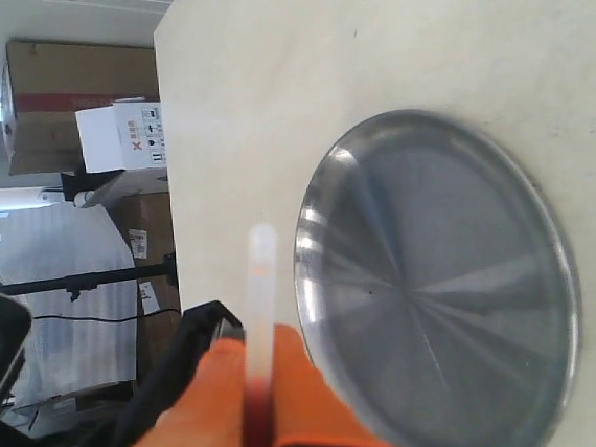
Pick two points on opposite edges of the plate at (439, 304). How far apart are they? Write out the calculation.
Physical size ~ 24.9 cm
Opposite edges: (324, 157), (555, 427)
Apparent size = sqrt((555 - 324)**2 + (427 - 157)**2) = 355 px
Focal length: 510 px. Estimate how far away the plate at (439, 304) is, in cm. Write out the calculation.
Distance = focal length * physical size / apparent size = 510 * 24.9 / 355 = 35.8 cm
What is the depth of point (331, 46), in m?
0.44
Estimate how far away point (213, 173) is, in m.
0.69
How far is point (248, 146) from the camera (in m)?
0.59
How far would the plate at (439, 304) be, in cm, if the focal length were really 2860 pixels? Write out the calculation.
Distance = focal length * physical size / apparent size = 2860 * 24.9 / 355 = 200.6 cm
